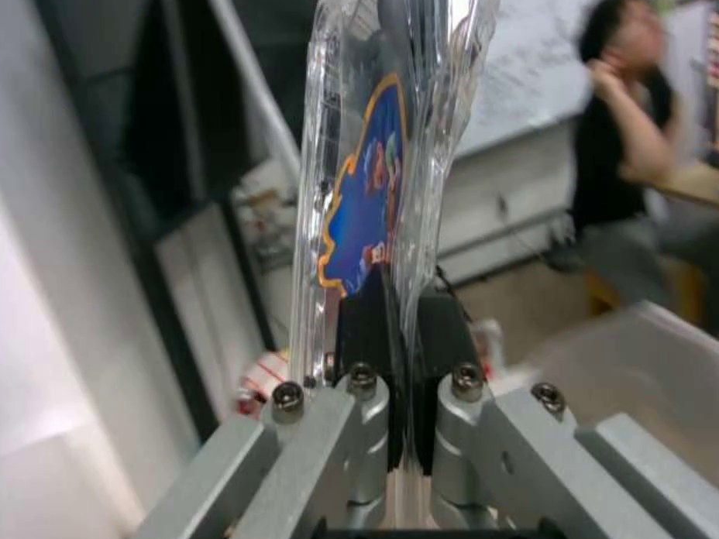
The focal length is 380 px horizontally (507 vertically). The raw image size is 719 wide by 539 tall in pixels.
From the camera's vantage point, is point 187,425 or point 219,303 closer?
point 187,425

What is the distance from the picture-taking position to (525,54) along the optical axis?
7.836 feet

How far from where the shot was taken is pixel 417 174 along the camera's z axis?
4.86 inches

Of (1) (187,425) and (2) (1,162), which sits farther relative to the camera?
(1) (187,425)

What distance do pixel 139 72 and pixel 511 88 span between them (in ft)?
7.64

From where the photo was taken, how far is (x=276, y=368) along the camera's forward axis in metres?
1.22

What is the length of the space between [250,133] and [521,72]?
2.04 m

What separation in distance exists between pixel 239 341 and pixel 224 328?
8.9 centimetres

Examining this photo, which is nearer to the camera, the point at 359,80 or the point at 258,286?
the point at 359,80

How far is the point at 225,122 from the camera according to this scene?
0.92 m

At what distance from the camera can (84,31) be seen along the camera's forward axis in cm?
58.4

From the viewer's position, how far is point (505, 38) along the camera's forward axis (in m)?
2.35

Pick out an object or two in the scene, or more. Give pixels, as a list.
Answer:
- clear container (374, 170)

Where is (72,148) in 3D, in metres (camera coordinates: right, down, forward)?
(-0.538, -0.171, 0.701)

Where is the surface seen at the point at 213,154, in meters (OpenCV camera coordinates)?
(-0.340, -0.201, 0.875)

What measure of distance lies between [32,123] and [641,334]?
0.88 meters

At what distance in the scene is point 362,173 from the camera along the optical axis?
0.13m

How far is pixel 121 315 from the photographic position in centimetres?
74.9
